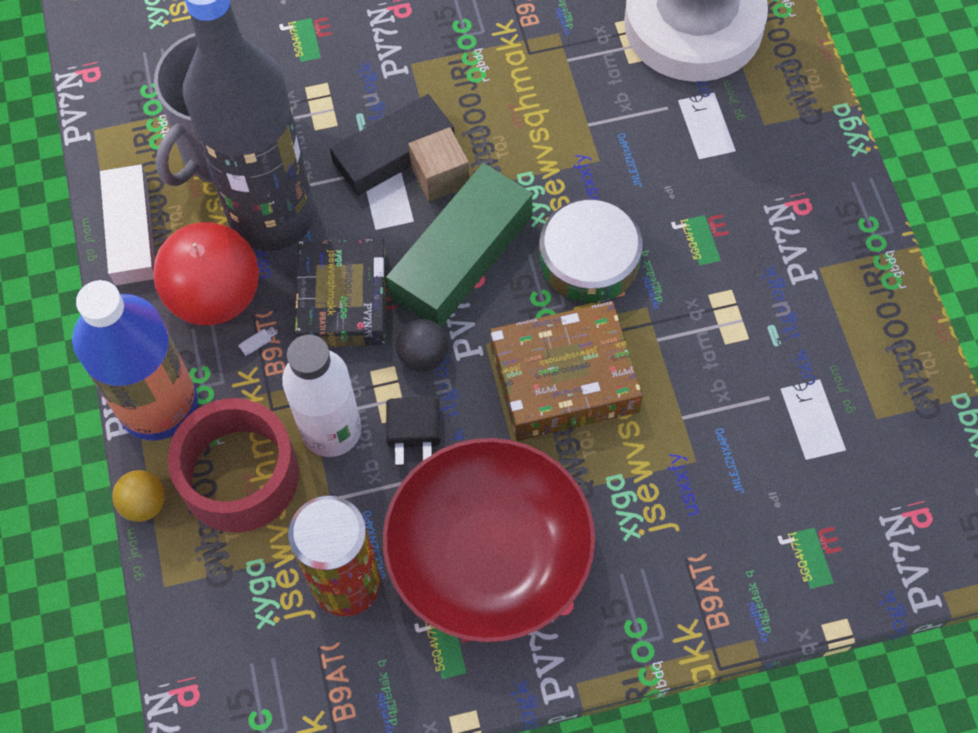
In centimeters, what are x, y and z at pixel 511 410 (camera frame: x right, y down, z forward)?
(1.8, 3.4, 115.0)

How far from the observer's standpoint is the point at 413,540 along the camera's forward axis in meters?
1.12

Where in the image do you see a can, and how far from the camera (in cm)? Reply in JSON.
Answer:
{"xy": [335, 555], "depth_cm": 99.6}

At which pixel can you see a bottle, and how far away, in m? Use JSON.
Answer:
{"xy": [133, 362], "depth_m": 1.057}

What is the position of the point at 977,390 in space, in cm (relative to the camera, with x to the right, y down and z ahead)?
(39.6, 1.9, 118.3)

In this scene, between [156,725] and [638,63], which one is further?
[638,63]

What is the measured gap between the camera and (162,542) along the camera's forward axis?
1.14 m

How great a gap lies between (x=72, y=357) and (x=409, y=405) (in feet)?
2.86

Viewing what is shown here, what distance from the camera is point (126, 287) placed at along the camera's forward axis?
1.24 metres

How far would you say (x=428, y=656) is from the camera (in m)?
1.10

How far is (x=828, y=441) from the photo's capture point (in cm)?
116.7

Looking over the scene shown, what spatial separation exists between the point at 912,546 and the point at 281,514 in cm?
49.2

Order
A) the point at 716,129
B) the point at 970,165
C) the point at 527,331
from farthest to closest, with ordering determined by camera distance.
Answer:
the point at 970,165 → the point at 716,129 → the point at 527,331

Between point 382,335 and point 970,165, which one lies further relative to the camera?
point 970,165

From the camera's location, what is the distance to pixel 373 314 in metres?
1.19

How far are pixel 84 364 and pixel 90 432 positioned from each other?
0.82m

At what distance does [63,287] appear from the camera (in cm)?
193.4

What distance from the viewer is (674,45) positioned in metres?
1.29

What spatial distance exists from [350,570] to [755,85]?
594mm
